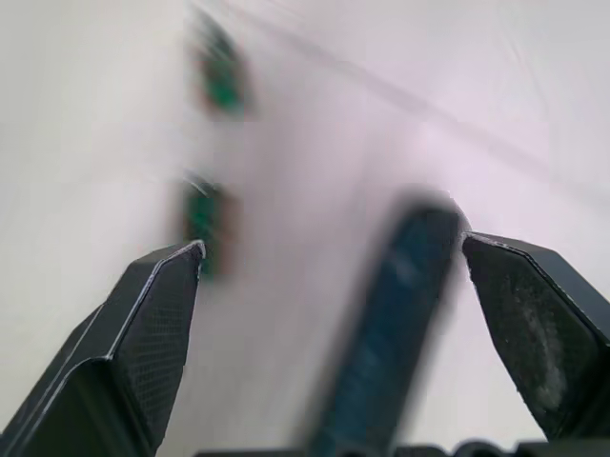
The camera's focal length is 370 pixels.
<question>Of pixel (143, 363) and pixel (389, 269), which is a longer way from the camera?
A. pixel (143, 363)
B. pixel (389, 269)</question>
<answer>B</answer>
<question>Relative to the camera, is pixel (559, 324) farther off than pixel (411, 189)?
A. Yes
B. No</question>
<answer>B</answer>
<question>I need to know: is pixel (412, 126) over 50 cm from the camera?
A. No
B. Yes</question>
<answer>A</answer>
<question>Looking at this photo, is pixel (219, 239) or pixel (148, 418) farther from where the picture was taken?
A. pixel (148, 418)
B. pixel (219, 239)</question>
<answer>B</answer>
